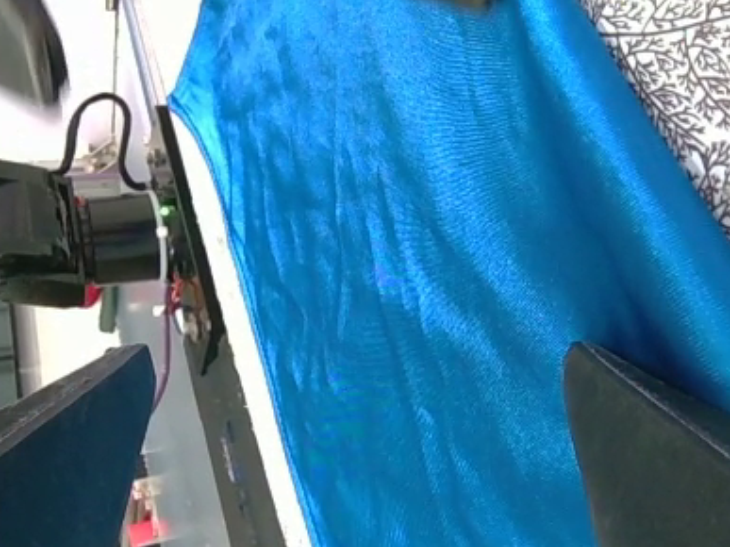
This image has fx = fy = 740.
Relative to the camera, the spot at pixel (x=176, y=110) sits at a depth of 45.7 centimeters.
Of the spot at pixel (x=257, y=455) and the spot at pixel (x=695, y=498), the one with the larger depth is the spot at pixel (x=257, y=455).
Looking through the camera, the spot at pixel (x=591, y=349) is about 13.7 centimeters away.
Given the spot at pixel (x=182, y=204) and the spot at pixel (x=116, y=302), the farther one from the lens is the spot at pixel (x=116, y=302).
The spot at pixel (x=702, y=513) appears at a camera distance of 8.9 centimeters.
